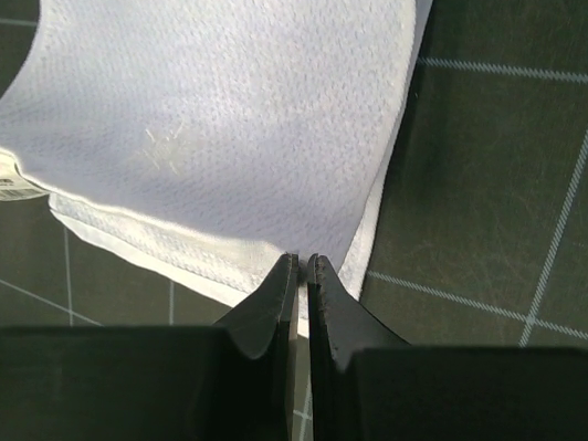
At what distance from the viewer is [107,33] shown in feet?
0.84

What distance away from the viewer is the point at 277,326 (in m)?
0.09

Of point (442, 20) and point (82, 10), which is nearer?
point (442, 20)

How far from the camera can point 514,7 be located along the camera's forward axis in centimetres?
17.2

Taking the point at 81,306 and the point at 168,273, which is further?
the point at 81,306

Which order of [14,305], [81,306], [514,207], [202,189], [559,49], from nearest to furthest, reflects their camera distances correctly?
[559,49] < [514,207] < [202,189] < [81,306] < [14,305]

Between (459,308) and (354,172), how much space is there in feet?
0.28

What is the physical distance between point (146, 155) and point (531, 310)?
208mm

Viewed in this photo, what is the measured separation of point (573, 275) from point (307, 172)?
12.9cm

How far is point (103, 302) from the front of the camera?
0.34 metres

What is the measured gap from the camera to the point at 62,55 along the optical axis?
26.1 cm

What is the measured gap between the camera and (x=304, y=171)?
211 mm

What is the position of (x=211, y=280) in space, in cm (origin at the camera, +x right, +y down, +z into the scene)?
(-5.3, 3.8, 28.3)

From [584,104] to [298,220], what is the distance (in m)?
0.13

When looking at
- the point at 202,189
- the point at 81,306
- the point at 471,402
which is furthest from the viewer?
the point at 81,306

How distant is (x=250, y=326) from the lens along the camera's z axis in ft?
0.27

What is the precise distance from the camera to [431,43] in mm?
189

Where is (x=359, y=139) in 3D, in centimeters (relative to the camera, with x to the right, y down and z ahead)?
(3.1, -3.8, 20.4)

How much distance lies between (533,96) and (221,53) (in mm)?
152

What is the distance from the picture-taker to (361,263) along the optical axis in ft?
0.74

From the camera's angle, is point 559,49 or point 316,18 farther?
point 316,18

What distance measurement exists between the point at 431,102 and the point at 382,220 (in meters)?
0.06

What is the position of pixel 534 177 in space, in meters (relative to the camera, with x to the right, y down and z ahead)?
(0.105, -0.019, 0.184)
